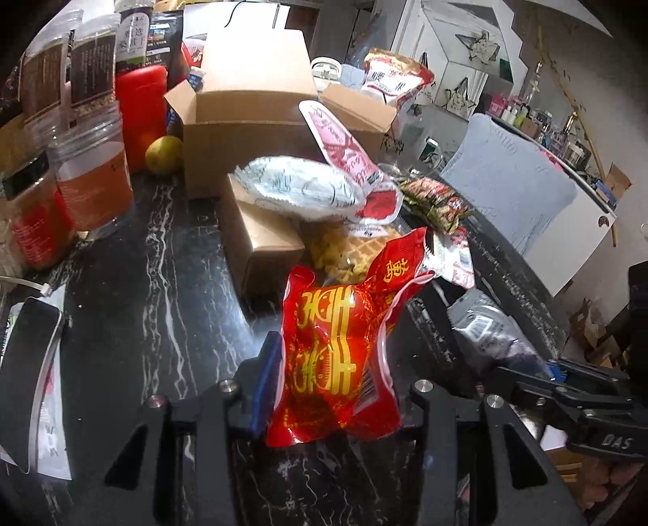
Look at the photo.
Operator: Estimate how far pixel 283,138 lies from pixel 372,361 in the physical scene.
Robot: 0.224 metres
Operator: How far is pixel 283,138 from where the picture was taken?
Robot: 0.222 metres
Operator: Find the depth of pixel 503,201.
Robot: 0.591 metres
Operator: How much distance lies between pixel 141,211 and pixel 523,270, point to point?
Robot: 0.528 metres
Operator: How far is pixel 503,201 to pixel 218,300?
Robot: 0.794 metres
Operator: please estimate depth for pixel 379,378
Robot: 0.081 metres
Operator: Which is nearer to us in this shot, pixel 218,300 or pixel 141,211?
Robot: Pixel 218,300
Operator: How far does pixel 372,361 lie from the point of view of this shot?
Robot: 0.088 metres
